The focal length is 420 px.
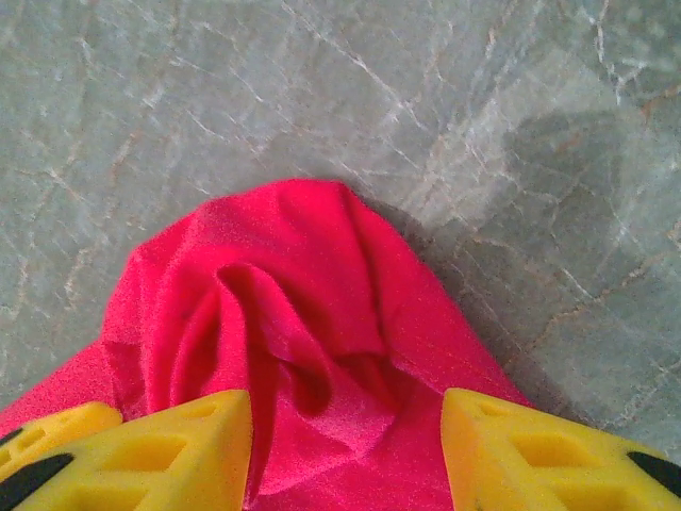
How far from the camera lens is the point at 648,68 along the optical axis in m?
0.102

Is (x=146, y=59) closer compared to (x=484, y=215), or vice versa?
(x=484, y=215)

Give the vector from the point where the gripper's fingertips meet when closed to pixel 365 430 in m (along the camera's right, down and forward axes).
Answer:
(0.006, 0.017, 0.028)

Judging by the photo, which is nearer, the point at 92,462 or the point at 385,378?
the point at 92,462

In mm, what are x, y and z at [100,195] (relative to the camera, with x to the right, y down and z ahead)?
(-119, -28, 200)

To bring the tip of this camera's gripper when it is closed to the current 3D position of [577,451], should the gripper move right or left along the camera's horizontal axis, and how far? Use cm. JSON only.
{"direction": "right", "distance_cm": 3.7}

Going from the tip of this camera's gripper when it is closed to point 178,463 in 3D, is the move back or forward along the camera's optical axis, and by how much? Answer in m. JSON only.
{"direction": "back", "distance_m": 0.031}

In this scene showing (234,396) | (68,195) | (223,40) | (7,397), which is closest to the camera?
(234,396)

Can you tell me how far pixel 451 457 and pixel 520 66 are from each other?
10.1 cm

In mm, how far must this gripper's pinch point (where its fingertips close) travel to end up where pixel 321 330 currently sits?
31

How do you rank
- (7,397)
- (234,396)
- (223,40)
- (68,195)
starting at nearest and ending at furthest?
(234,396) < (223,40) < (68,195) < (7,397)

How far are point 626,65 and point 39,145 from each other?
25.4cm

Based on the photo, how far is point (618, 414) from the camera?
0.120 m

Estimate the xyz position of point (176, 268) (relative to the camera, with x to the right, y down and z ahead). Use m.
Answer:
(-0.053, 0.005, 0.130)

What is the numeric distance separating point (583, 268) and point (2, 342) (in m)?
0.337

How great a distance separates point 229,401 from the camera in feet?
0.271

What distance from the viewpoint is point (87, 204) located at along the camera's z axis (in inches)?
8.10

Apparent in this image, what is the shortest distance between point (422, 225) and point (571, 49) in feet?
0.203

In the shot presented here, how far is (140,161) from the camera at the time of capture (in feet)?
0.603

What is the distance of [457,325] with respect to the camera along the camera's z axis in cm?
12.2

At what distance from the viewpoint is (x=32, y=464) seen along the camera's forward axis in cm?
6.2

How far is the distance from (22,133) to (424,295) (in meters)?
0.228

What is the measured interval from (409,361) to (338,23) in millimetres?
108

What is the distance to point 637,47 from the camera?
0.102 metres

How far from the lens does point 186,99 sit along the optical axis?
16.6 centimetres

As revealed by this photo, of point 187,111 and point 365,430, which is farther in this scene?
point 187,111

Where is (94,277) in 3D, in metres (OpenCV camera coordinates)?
(-0.131, 0.013, 0.215)
